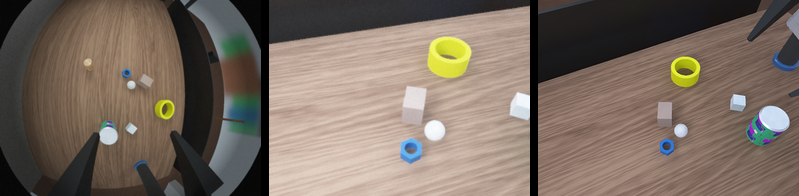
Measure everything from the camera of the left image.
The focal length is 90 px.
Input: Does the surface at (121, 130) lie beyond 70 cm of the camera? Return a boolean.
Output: False
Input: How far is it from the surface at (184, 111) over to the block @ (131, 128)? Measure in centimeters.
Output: 52.6 cm
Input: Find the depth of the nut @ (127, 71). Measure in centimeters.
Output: 41.0 cm
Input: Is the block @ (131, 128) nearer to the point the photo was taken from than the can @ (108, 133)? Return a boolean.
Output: False
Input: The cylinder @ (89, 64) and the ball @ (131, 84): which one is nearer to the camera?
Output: The cylinder
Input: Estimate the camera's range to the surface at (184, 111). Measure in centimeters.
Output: 63.2 cm
